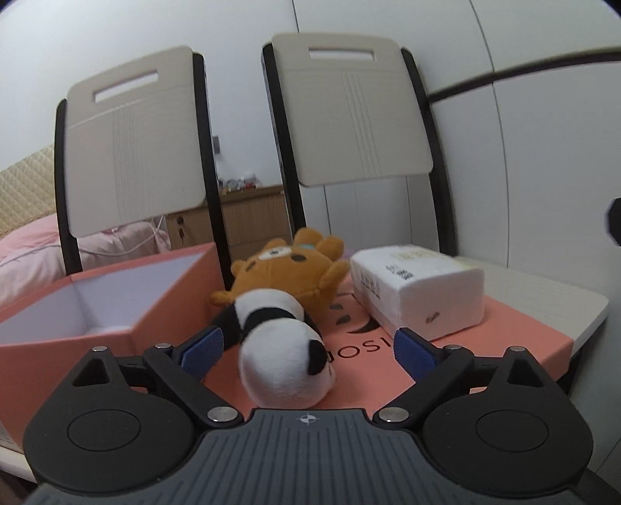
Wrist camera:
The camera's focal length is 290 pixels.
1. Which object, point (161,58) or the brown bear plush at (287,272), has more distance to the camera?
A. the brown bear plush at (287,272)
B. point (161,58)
B
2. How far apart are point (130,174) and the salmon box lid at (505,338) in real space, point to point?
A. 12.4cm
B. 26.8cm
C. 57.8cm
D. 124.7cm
C
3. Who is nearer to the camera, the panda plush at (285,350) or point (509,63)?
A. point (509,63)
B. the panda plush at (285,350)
B
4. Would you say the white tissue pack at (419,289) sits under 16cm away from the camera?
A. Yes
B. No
B
